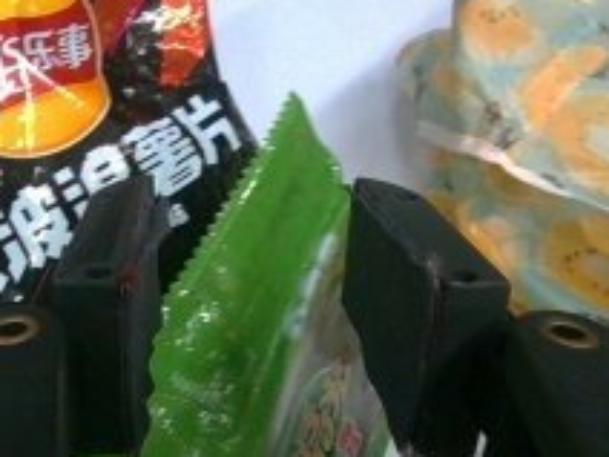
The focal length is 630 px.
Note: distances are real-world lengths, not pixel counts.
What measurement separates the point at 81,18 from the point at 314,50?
220 mm

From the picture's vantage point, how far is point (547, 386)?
0.07 meters

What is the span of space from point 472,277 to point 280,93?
0.30m

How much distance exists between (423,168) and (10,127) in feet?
0.74

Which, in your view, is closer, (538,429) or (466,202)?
(538,429)

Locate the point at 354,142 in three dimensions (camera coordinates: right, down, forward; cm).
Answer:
(2.6, -4.7, 34.8)

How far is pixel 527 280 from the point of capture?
254mm

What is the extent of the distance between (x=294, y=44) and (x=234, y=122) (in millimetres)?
193

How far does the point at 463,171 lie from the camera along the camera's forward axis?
0.27 m

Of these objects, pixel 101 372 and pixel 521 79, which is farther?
pixel 521 79

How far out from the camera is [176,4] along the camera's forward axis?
208 millimetres

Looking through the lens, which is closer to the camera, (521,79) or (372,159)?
(521,79)

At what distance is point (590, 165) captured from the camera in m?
0.25

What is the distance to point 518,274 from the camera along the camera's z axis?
256 millimetres

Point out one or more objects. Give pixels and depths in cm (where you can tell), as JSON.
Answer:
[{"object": "green packet", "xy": [262, 340]}, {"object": "chip bag", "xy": [4, 107], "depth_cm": 16.8}]

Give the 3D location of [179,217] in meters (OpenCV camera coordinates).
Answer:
(-0.039, -0.004, 0.190)

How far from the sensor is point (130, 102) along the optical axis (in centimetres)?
19.1

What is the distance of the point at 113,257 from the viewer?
0.254 feet
